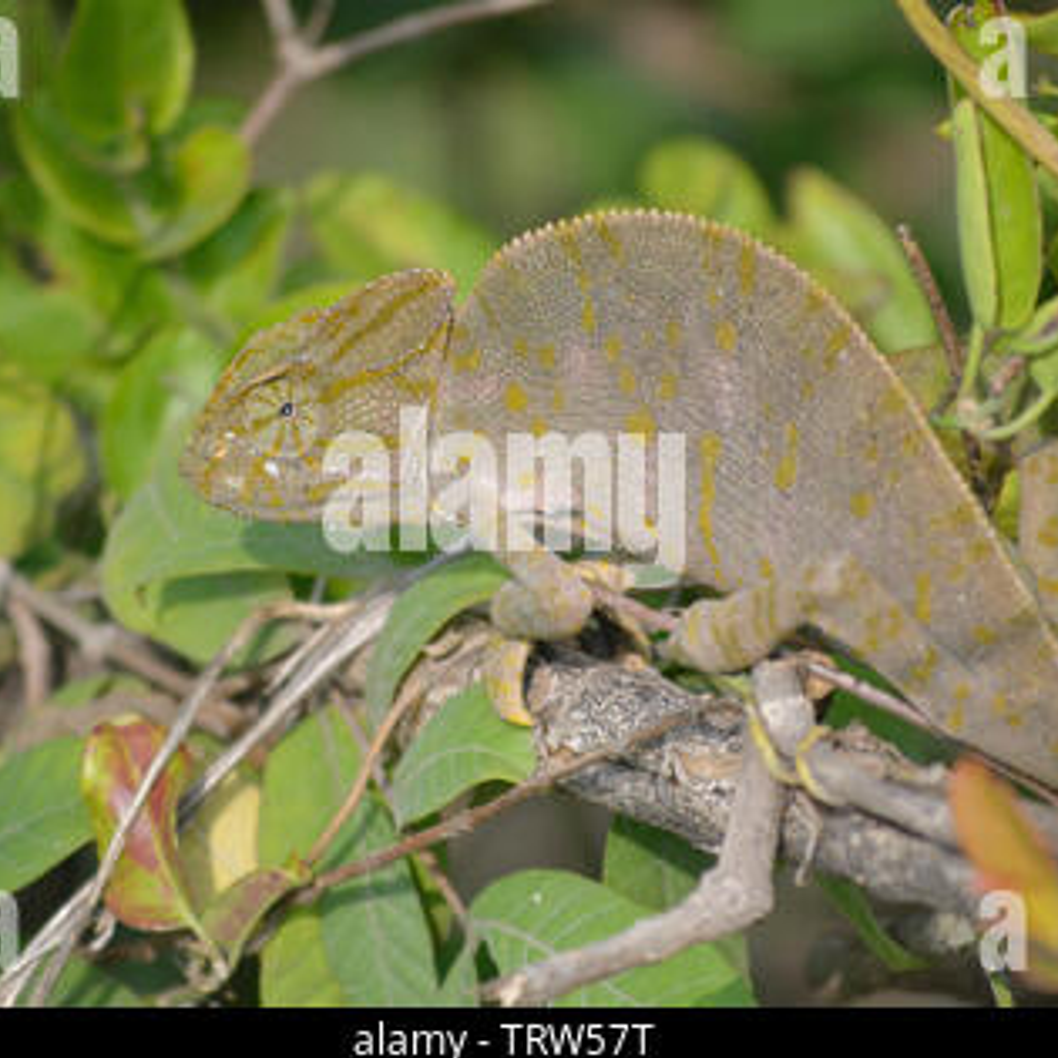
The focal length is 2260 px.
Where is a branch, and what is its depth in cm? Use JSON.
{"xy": [844, 770], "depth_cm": 29.3}
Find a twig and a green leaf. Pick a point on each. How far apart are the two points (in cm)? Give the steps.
Twig: at (196, 794), depth ≈ 35.4 cm
Green leaf: at (367, 901), depth ≈ 34.0 cm
Difference in the image plane ≈ 3.1 cm
Depth difference = 35.4 - 34.0 = 1.4 cm
Straight-line distance = √(difference in the image plane² + depth difference²) = √(3.1² + 1.4²) = 3.4 cm
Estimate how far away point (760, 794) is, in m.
0.300
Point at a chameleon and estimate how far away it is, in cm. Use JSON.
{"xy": [757, 475], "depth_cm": 35.4}
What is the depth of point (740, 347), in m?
0.348
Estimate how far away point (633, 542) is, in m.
0.370
